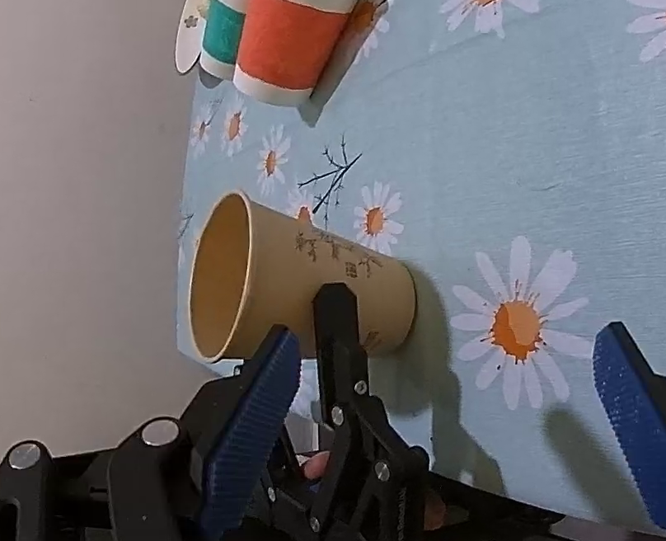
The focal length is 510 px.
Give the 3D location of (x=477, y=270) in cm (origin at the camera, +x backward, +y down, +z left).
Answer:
(-20.0, 0.1, -5.9)

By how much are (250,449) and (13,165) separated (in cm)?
79.7

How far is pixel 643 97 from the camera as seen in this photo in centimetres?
13.7

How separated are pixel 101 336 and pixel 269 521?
2.105 ft

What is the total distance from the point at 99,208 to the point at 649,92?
803mm

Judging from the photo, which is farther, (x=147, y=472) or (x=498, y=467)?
(x=498, y=467)

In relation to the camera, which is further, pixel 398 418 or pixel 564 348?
pixel 398 418

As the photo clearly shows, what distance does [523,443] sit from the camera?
0.177m

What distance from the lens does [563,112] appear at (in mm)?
165

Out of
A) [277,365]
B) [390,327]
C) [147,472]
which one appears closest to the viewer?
[147,472]

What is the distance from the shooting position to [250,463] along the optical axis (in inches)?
3.64

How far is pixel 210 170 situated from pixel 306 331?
347mm

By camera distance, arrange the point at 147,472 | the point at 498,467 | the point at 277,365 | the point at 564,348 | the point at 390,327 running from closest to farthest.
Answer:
the point at 147,472 → the point at 277,365 → the point at 564,348 → the point at 498,467 → the point at 390,327

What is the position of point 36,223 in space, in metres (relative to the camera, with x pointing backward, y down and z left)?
(-0.710, -0.057, 0.481)

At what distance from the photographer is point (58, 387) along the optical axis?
0.727 metres

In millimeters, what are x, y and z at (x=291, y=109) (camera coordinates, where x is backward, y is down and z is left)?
(-355, -115, 33)

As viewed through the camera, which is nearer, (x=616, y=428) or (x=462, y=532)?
(x=616, y=428)

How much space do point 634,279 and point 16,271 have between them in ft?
2.681

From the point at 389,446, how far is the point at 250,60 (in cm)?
23.6

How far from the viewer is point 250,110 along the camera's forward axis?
424mm

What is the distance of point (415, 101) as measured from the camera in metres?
0.238

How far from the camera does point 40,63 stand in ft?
2.272

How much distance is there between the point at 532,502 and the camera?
0.564 ft
